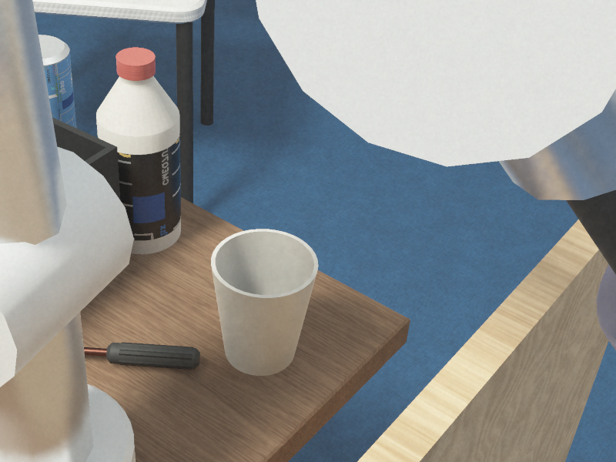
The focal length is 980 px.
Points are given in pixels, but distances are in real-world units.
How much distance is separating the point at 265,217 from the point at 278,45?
65.97 inches

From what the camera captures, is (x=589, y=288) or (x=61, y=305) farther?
(x=589, y=288)

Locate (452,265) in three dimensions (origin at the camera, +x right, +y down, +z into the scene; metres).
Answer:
(0.272, 0.065, 1.841)

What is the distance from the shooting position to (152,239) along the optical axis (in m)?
0.831

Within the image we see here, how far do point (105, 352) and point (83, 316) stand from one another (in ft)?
0.182

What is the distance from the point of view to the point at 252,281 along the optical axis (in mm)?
751

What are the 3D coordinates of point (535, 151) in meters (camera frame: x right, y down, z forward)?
(0.053, -0.019, 0.228)

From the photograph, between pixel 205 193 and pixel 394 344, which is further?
pixel 205 193

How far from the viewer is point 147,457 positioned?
26.32 inches

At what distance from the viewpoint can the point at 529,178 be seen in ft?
0.889

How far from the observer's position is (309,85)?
24.6cm

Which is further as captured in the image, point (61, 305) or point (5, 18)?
point (61, 305)

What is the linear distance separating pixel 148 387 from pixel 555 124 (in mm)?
545

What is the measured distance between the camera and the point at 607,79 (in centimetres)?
21.1

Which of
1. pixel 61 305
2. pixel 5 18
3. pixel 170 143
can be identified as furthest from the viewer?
pixel 170 143

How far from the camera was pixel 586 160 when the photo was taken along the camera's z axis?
254 mm

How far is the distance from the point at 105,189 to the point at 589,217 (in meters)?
0.319

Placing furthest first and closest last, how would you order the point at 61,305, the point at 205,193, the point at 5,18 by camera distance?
the point at 205,193 > the point at 61,305 > the point at 5,18

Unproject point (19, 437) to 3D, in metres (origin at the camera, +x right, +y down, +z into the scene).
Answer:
(-0.168, 0.120, 0.569)

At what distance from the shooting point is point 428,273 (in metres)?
1.817

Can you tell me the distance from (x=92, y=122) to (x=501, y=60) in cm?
200.2

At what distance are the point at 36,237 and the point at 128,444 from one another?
0.195 meters

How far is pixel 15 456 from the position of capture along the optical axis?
1.903ft
